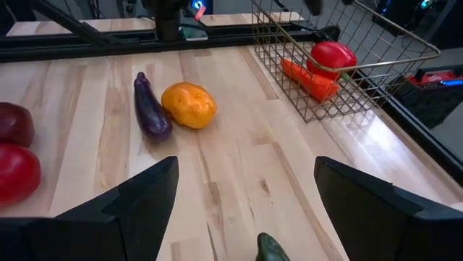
[request] How far left/right must the TCP travel to sit in line with the pumpkin near (189, 104)? Tell me briefly.
[reply] 7.0 cm left, approximately.
[request] Distance from the jaw tips to the orange pepper near (322, 88) along the approach axis? Tell me briefly.
[reply] About 31.9 cm.
[request] Should the end effector go left or right so it's aligned with the orange pepper near (322, 88)? Tell me briefly.
[reply] Right!
